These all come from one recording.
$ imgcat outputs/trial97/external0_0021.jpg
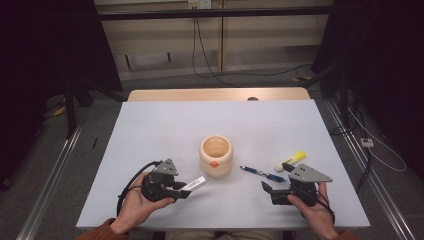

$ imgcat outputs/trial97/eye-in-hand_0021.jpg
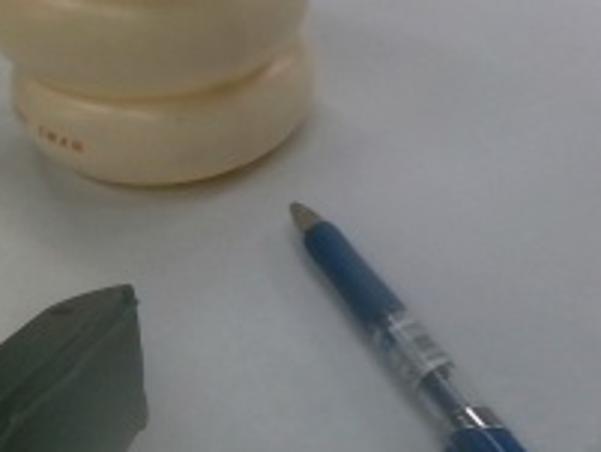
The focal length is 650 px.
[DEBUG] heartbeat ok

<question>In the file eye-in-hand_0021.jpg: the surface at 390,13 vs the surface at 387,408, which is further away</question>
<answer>surface at 390,13</answer>
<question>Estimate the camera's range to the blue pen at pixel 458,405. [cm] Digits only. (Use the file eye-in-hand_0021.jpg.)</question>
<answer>13.9</answer>
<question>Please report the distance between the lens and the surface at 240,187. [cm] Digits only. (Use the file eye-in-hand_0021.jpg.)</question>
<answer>21.9</answer>
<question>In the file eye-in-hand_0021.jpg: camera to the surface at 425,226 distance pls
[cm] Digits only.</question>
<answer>20.0</answer>
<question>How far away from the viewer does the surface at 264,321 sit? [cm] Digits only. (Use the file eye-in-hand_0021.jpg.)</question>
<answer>17.4</answer>
